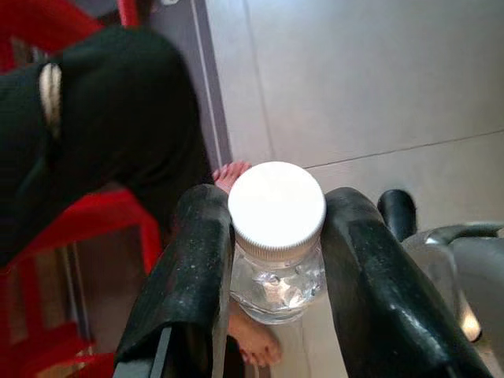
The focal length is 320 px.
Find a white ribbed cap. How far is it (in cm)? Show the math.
Position in the image: (277, 201)
Edge pixels: (277, 161), (277, 261)
Size in pixels = 261 - 161 = 100 px
Actual size: about 3.0 cm
Depth = focal length * actual size / size in pixels = 320 * 3.0 / 100 = 9.6 cm
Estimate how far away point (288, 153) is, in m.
0.66
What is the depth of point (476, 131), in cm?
57.9
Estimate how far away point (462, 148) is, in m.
0.58
